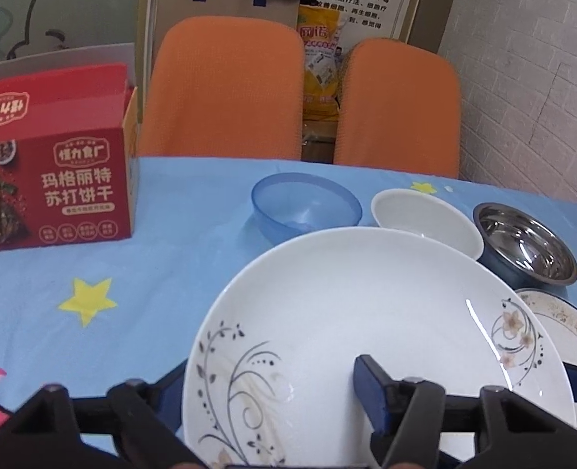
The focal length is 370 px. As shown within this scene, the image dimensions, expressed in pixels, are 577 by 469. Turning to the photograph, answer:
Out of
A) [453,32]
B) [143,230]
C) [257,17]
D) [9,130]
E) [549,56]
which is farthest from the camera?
[453,32]

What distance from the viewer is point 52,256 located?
286 millimetres

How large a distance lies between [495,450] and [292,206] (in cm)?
33.3

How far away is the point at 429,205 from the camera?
37.4cm

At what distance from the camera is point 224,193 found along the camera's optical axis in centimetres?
40.1

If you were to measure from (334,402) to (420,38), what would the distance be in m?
1.451

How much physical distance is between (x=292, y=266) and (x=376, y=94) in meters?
0.834

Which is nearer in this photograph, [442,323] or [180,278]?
[442,323]

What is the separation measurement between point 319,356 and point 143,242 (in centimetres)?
22.2

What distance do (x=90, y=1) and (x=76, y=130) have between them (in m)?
1.197

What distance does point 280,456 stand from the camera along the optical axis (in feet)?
0.415

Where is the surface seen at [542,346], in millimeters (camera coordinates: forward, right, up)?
(146, 124, -52)

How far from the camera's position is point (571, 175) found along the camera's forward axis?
2.326 feet

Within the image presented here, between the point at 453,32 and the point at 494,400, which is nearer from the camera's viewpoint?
the point at 494,400

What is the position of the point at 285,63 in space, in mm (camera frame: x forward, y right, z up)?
(786, -8, 389)

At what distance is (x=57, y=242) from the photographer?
296 mm

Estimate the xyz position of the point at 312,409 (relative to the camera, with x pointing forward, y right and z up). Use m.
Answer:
(0.143, 0.010, -0.073)

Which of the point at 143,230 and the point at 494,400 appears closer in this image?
the point at 494,400

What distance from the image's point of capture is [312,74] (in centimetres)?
114.6

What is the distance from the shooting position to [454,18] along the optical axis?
1.130 m

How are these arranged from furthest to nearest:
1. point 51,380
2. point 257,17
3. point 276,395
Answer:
point 257,17 > point 51,380 > point 276,395

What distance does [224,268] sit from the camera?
30.9 cm

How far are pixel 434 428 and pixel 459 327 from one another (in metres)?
0.111
